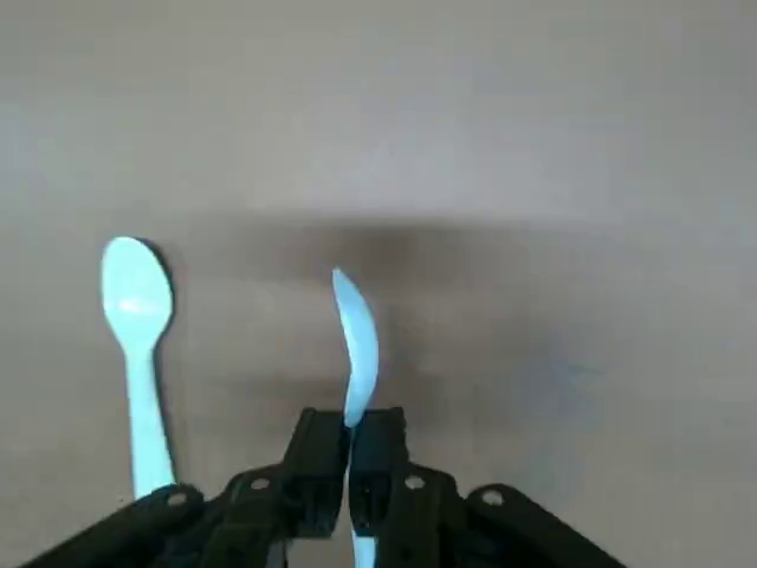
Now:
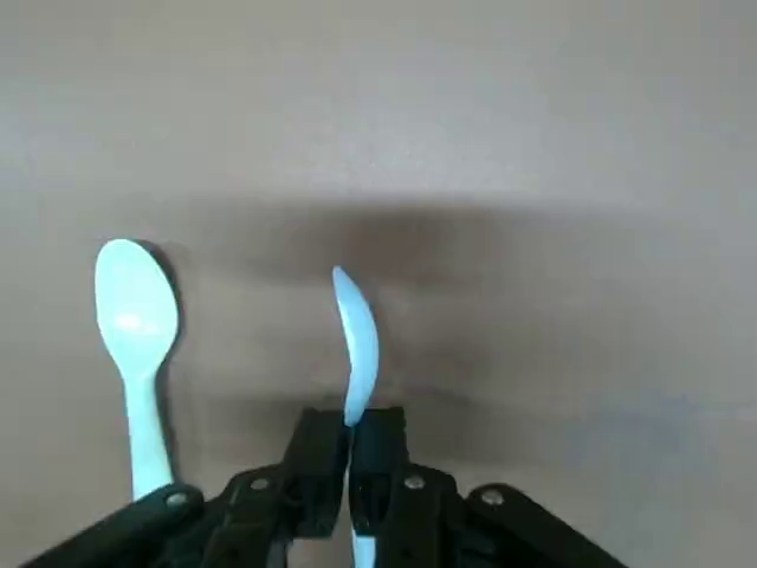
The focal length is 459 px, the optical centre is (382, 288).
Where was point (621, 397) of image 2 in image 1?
[535, 365]
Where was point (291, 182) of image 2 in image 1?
[267, 192]
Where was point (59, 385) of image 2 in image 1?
[68, 363]
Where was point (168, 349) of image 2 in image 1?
[163, 329]
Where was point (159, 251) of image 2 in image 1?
[157, 249]
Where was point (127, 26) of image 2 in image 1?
[132, 64]
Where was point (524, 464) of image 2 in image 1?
[459, 422]
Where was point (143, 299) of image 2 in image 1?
[143, 288]
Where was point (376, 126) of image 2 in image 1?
[336, 147]
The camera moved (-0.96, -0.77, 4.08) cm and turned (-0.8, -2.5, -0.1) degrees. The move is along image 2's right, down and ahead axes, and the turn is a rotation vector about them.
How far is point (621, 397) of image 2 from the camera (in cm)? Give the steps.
Match in image 1: (535, 365)
Lens distortion: small
Corrected for the turn = (535, 365) rotated by (0.8, 2.5, 0.1) degrees = (557, 360)
Parallax in x = 557 - 621 = -64 px
Pixels from centre = 557 - 382 = 175 px
Depth = (focal length × move right - pixels from centre × move ahead) / parallax = (459 × (-0.96) - 175 × 4.08) / (-64) = (-440.64 - 714) / (-64) = -1154.64 / (-64) = 18.0 cm
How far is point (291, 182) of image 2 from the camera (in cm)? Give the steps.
Match in image 1: (267, 192)
Lens distortion: small
Corrected for the turn = (267, 192) rotated by (0.8, 2.5, 0.1) degrees = (288, 186)
Parallax in y = 186 - 182 = 4 px, too small to triangulate
Depth ≈ 17.2 cm
